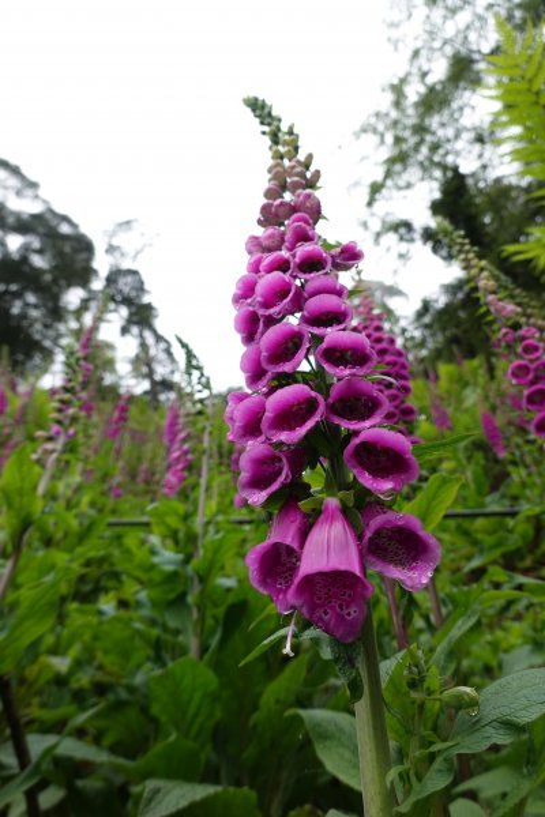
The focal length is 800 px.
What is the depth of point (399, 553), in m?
0.31
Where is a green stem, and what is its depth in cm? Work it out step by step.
Position in the image: (374, 731)
Opposite edges: (368, 609), (376, 816)
Span in the image = sqrt((376 - 368)**2 + (816 - 609)**2) = 207 px
Physical span ~ 7.6 cm
Distance from the camera = focal length * physical span / span in the image = 800 * 7.6 / 207 = 29.4 cm
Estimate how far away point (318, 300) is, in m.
0.34
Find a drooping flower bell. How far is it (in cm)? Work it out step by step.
Position in the image: (331, 576)
Opposite edges: (327, 499), (335, 637)
Span in the image = sqrt((335 - 327)**2 + (637 - 499)**2) = 138 px
Physical span ~ 5.1 cm
Distance from the camera = focal length * physical span / span in the image = 800 * 5.1 / 138 = 29.6 cm
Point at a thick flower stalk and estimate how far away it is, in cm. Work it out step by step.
Position in the image: (319, 415)
Opposite edges: (258, 101), (352, 640)
Span in the image = sqrt((352 - 258)**2 + (640 - 101)**2) = 547 px
Physical span ~ 22.3 cm
Distance from the camera = focal length * physical span / span in the image = 800 * 22.3 / 547 = 32.6 cm
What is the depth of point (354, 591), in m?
0.29
